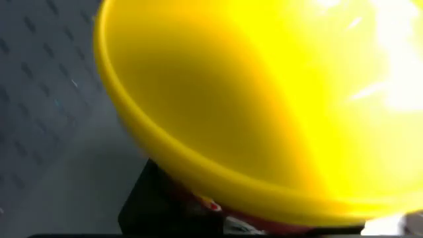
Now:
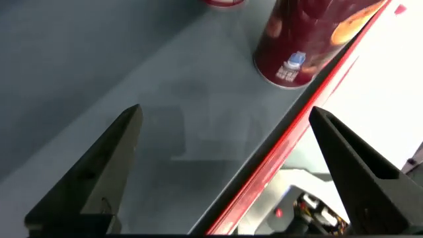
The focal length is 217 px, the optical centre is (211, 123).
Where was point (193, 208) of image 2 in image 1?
out of view
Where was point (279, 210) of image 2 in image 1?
out of view
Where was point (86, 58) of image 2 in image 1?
out of view
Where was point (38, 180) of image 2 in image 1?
out of view
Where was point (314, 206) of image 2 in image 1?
out of view
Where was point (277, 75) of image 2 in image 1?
out of view
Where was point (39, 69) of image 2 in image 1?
out of view
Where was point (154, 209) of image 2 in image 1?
out of view
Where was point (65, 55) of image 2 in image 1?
out of view
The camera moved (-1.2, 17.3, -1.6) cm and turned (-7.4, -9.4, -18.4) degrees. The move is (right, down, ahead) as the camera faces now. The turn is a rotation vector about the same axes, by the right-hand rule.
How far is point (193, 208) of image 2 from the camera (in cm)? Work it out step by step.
In image 1: out of view, so can't triangulate
Depth ≈ 16.6 cm
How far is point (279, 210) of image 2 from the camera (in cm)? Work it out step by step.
In image 1: out of view, so can't triangulate
Depth ≈ 85.6 cm
